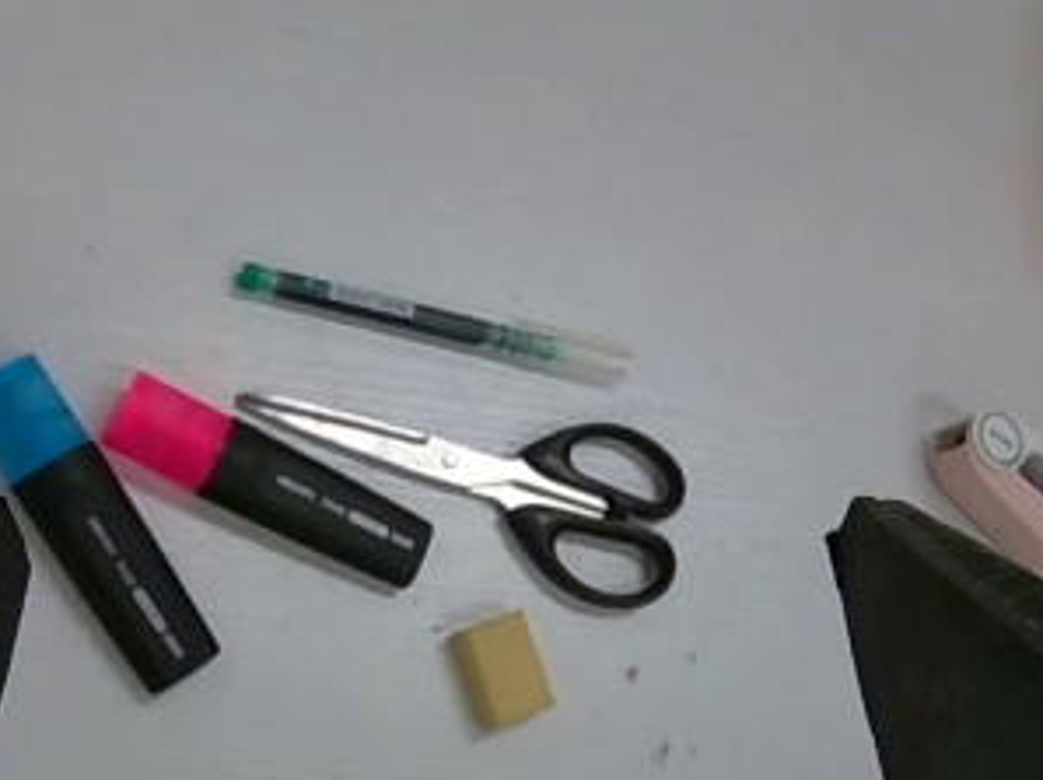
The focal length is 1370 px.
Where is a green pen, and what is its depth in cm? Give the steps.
Location: (537, 348)
Endpoints: (235, 277), (624, 367)
Span in pixels = sqrt((624 - 235)**2 + (367 - 277)**2) = 399 px
Physical span ~ 14.3 cm
Depth = focal length * physical span / span in pixels = 1370 * 14.3 / 399 = 49.1 cm
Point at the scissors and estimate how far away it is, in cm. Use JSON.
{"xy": [547, 498], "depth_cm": 46.0}
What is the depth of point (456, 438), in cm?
45.9
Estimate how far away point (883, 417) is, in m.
0.534
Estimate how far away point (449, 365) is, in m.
0.467
